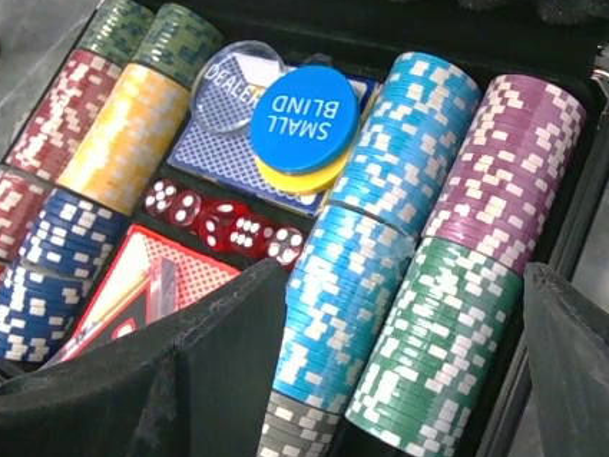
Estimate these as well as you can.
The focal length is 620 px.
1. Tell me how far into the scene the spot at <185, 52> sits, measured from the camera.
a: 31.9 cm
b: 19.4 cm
a
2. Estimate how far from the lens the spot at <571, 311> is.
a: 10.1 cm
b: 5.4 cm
a
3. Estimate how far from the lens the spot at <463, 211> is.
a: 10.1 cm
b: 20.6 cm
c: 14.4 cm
b
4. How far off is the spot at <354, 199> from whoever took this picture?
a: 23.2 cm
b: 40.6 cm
a
